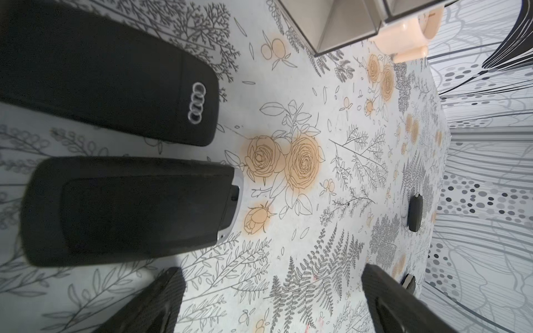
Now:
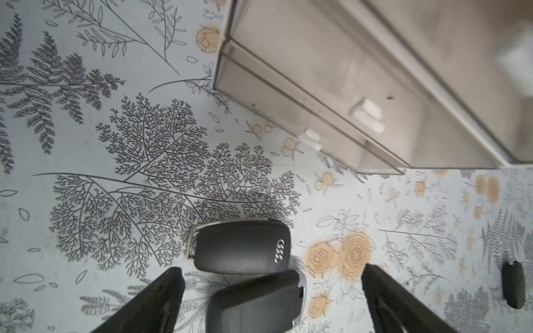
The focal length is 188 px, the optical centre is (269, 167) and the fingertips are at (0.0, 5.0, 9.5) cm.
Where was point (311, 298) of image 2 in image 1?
[248, 208]
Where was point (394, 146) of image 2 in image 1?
out of view
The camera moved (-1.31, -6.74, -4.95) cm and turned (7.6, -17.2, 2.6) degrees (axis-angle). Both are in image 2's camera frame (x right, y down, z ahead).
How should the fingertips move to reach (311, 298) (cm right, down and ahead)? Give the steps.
In image 1: (248, 208)
Lens distortion: small, but non-square pixels can throw off triangulation
Depth ≈ 16.5 cm
Right of the camera ≈ 3.7 cm
Down from the camera ≈ 10.8 cm
Offset = (right, down, depth) − fingertips = (3.7, 10.8, 16.5) − (0.0, 5.0, 9.5) = (3.7, 5.8, 7.0) cm
Between the fingers? no
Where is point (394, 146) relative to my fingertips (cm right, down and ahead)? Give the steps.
In image 1: out of view, so can't triangulate
Depth ≈ 11.9 cm
Right of the camera = (x − centre x) × depth / focal length = (394 − 269) × 11.9 / 188 = 7.9 cm
Down from the camera = (y − centre y) × depth / focal length = (146 − 167) × 11.9 / 188 = -1.3 cm
Offset = (right, down, depth) − fingertips = (7.9, -1.3, 11.9) − (0.0, 5.0, 9.5) = (7.9, -6.3, 2.4) cm
Between the fingers? no
